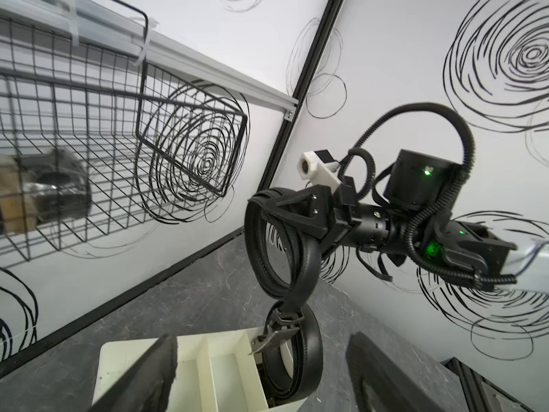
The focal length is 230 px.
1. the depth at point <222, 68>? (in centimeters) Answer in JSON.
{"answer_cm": 39}
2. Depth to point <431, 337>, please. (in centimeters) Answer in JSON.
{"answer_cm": 69}
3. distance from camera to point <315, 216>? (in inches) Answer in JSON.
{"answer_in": 10}
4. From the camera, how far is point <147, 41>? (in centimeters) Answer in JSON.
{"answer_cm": 27}
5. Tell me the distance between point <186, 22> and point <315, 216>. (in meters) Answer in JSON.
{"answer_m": 0.32}
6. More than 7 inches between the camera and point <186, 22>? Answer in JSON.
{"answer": true}
